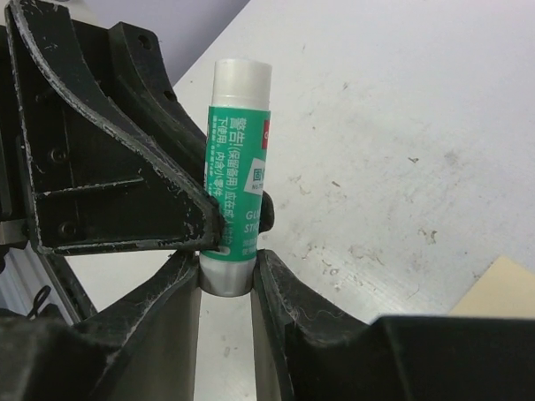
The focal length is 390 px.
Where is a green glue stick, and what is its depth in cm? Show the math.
Position in the image: (240, 114)
Edge pixels: (224, 296), (243, 59)
Size in pixels = sqrt((243 - 224)^2 + (296 - 59)^2) = 238 px
Physical size: about 7.3 cm
Distance = focal length * physical size / size in pixels = 390 * 7.3 / 238 = 12.0 cm
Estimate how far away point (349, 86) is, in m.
0.532
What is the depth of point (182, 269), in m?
0.116
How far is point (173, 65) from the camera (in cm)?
73.1
